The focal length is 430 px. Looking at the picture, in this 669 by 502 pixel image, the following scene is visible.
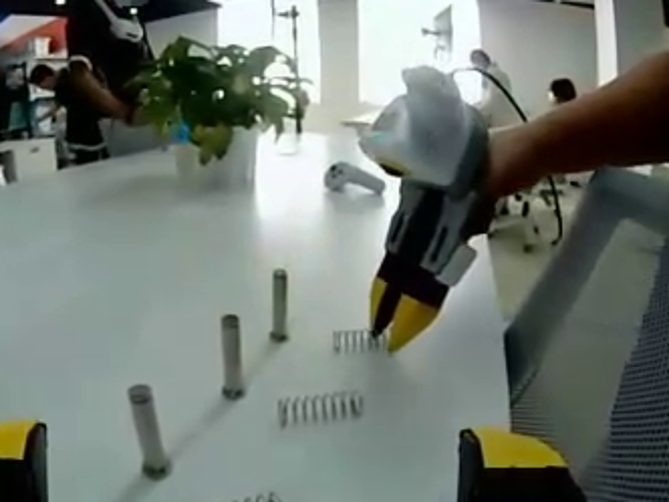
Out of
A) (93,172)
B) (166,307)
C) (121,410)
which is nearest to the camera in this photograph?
(121,410)

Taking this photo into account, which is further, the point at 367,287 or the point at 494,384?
the point at 367,287

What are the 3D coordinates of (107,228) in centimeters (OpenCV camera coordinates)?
(-35.3, -3.3, 60.2)

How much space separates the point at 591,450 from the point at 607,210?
0.17 meters

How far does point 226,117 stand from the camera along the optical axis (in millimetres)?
797

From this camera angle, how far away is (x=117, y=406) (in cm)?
24.3

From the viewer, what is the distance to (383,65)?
4678 millimetres

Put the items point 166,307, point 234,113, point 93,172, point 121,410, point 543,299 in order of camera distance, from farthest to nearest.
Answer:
1. point 93,172
2. point 234,113
3. point 166,307
4. point 543,299
5. point 121,410

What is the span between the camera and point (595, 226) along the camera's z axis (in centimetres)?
28.9

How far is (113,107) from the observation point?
4.032 feet

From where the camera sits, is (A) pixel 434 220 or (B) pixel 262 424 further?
(A) pixel 434 220

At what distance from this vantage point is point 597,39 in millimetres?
3842

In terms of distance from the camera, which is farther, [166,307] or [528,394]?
[166,307]

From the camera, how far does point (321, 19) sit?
15.520ft

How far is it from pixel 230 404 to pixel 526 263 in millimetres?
2932

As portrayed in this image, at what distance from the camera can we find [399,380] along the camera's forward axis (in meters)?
0.30

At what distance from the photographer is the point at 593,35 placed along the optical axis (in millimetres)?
3879

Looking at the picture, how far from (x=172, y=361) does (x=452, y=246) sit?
22.3 centimetres

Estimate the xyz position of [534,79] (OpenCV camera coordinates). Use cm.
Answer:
(239.1, -191.1, 428.3)

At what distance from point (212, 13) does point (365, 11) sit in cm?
209.2

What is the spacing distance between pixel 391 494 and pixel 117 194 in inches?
33.34

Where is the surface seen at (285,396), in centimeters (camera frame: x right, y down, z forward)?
(-3.1, 9.8, 27.6)

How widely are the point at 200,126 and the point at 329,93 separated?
4.50m
